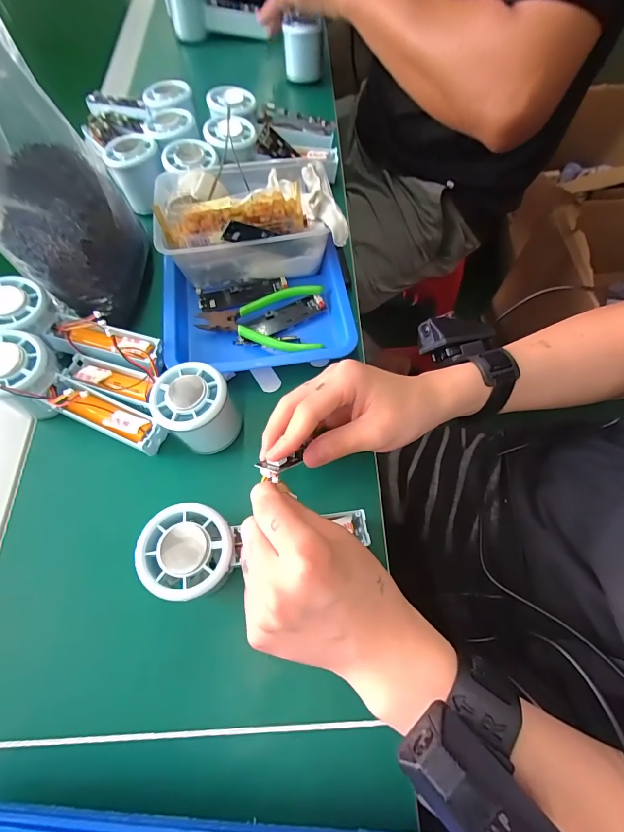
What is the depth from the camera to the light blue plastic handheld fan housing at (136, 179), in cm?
40.6
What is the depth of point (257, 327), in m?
0.36
